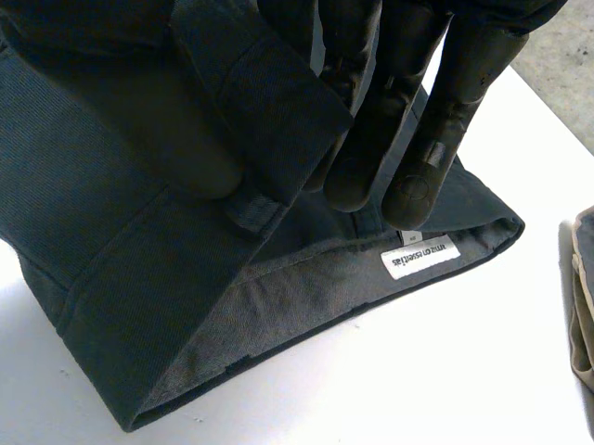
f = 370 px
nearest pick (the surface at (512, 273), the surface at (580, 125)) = surface at (512, 273)
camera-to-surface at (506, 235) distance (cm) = 29
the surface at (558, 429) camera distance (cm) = 22
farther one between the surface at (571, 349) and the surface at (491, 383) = surface at (571, 349)
